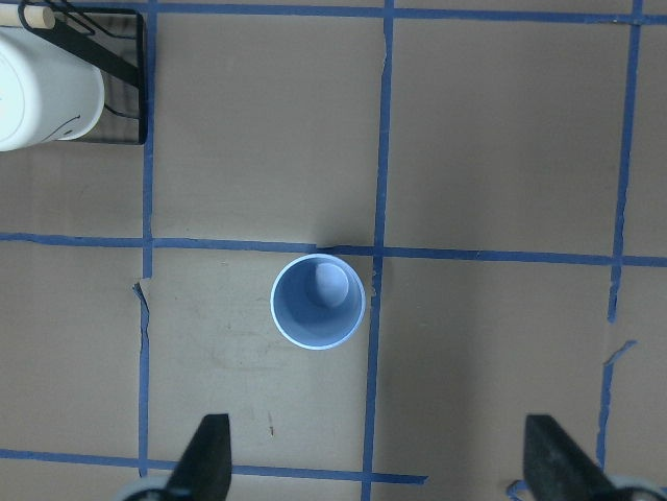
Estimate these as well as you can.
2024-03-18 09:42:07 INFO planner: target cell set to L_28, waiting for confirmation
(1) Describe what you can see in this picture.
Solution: A blue cup sits on a grey-brown surface marked with a grid of blue tape, with a white roll in a black wire holder at the top left and dark gripper fingers at the bottom.
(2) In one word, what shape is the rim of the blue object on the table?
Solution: Round
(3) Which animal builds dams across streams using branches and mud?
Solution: Beavers build dams across streams.
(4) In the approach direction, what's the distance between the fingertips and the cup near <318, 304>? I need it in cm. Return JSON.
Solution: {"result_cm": 34.0}
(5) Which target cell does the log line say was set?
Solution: The target cell was set to L_28.
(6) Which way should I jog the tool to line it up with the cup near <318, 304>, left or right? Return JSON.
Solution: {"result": "left"}
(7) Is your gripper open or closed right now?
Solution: My gripper is open.
